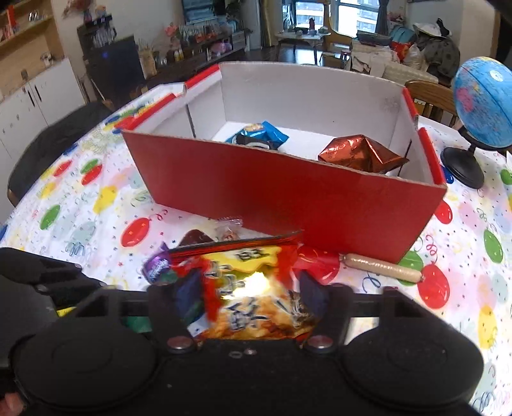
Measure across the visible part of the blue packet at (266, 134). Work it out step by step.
Real span ≈ 6.3 cm
Edges: (239, 130), (288, 138)
Span in the image = √((288 - 239)² + (138 - 130)²) = 50 px
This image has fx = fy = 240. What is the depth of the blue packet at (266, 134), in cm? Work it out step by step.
Distance from the camera = focal length · real span / span in the image = 240 · 6.3 / 50 = 30.2 cm
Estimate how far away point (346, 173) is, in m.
0.138
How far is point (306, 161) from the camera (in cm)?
14.3
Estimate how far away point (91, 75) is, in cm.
168.1
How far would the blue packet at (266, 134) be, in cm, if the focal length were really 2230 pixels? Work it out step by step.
Distance from the camera = focal length · real span / span in the image = 2230 · 6.3 / 50 = 281.0 cm
